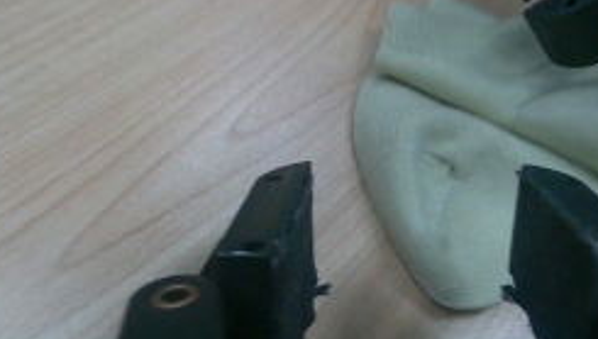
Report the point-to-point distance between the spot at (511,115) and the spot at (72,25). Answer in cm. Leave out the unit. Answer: 12.6
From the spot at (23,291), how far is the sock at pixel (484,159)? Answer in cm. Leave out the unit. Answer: 11.4
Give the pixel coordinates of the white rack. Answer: not in view
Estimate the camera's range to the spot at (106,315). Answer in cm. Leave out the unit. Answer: 11.4
